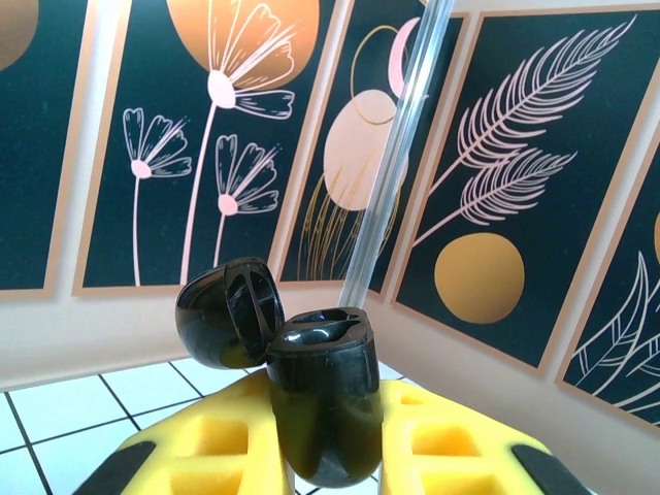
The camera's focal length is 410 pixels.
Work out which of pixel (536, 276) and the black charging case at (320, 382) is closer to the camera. The black charging case at (320, 382)
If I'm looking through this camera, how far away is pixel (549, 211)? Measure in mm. Around 718 millimetres
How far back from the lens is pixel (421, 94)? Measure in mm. Around 873 millimetres
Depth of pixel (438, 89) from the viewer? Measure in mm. Around 859 millimetres
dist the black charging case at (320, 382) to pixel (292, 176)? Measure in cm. Around 68.4 centimetres
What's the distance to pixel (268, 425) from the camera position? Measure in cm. Around 6.8 centimetres
